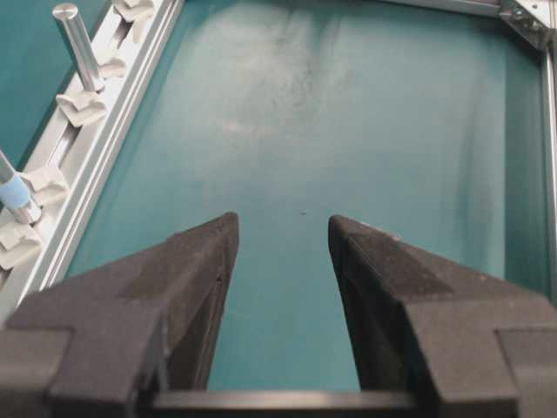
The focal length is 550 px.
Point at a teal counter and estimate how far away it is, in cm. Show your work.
Pixel: (349, 114)
Opposite edges: (102, 195), (541, 195)
Size in the image = 541 - 102 = 439 px
Physical size ≈ 24.1 cm
Distance = focal length × physical size / size in the image = 550 × 24.1 / 439 = 30.2 cm
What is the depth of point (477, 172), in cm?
31.0
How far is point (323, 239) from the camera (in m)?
0.29
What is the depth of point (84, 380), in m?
0.06
